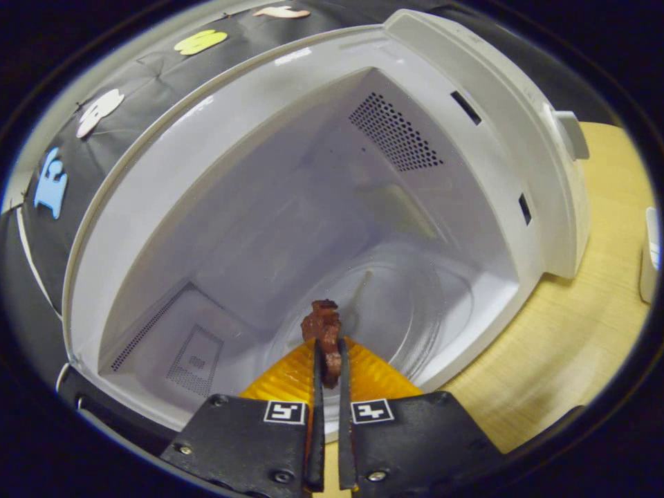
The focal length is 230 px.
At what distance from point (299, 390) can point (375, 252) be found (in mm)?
252

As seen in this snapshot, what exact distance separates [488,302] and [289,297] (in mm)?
282

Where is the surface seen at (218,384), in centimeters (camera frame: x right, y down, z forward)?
(-12.3, 17.0, 17.7)

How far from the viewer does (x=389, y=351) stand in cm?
17.9

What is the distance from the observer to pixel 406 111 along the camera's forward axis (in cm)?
8.5

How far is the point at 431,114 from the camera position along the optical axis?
0.08 m

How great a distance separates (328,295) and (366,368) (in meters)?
0.22

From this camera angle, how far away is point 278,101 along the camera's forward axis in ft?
0.21

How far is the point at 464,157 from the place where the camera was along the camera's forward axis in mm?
88

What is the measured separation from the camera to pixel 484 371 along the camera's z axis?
130mm

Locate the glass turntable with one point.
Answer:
[416,311]

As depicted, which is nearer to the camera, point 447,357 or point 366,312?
point 447,357

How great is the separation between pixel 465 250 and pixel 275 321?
306 millimetres

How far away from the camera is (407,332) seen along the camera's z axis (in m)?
0.18

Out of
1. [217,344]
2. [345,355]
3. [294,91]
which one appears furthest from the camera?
[217,344]

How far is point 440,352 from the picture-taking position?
0.14m

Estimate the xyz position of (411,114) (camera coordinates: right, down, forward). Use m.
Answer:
(0.040, -0.074, 0.085)

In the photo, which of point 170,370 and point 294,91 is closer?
point 294,91
